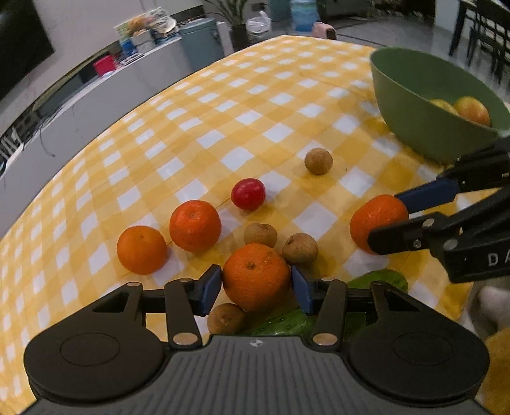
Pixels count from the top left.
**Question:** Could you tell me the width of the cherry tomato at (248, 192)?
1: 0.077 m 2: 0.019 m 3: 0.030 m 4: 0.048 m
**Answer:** 3

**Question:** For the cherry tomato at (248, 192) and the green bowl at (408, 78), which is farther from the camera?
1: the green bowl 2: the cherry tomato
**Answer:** 1

